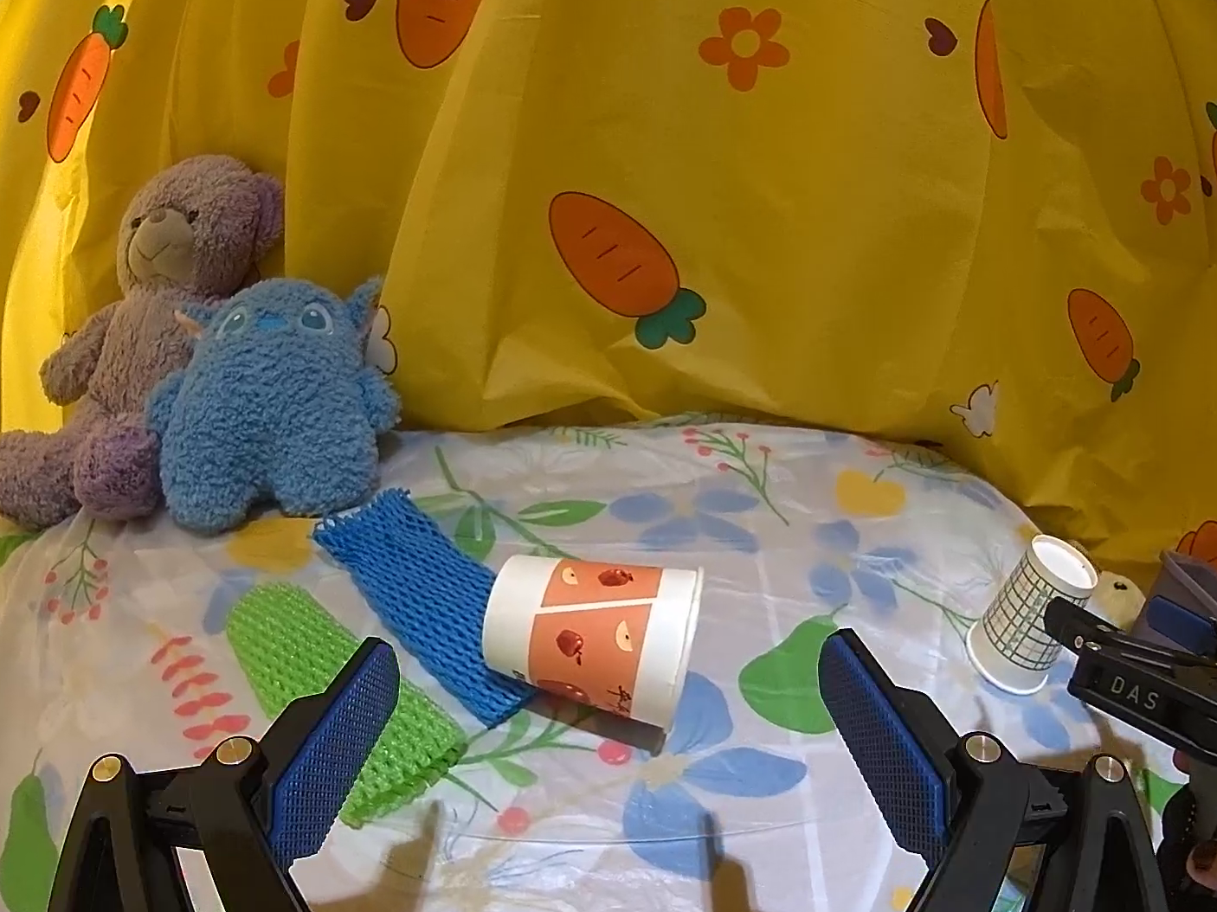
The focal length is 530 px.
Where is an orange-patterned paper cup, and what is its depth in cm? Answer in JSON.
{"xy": [603, 634], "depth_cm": 18.7}
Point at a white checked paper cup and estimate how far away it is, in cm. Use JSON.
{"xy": [1012, 650], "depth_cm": 22.6}
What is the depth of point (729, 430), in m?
0.45
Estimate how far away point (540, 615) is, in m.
0.19
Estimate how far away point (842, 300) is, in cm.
37.1
